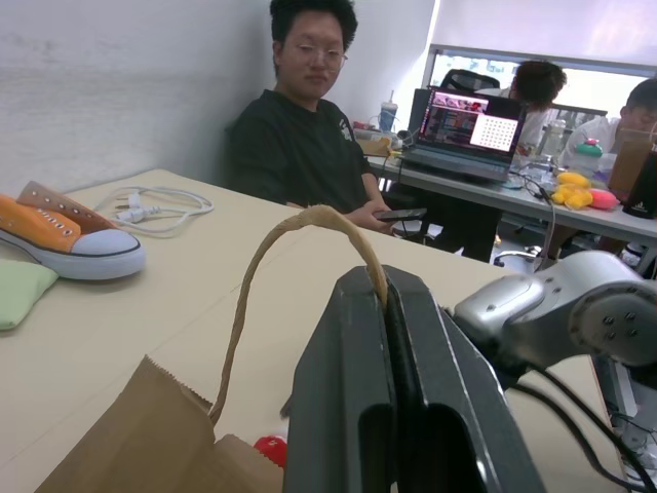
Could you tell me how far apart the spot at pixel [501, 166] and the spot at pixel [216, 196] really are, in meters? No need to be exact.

Roughly 0.90 meters.

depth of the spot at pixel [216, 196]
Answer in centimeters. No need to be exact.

Somewhere near 81 centimeters.

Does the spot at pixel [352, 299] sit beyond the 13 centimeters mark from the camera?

No

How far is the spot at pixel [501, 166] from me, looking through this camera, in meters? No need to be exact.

1.27 meters from the camera.

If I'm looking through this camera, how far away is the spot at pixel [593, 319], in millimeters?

Roughly 253 millimeters.

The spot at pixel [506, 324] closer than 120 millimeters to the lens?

No

